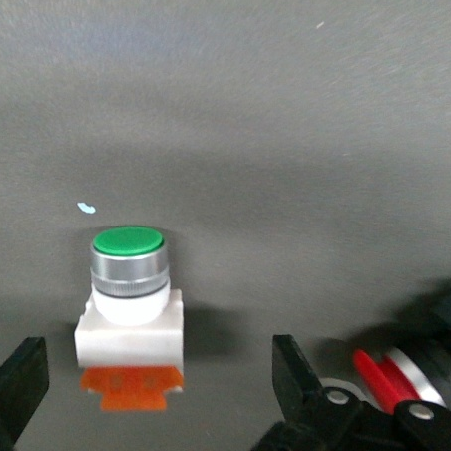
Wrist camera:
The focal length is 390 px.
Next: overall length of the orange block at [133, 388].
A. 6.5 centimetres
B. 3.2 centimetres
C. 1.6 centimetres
B

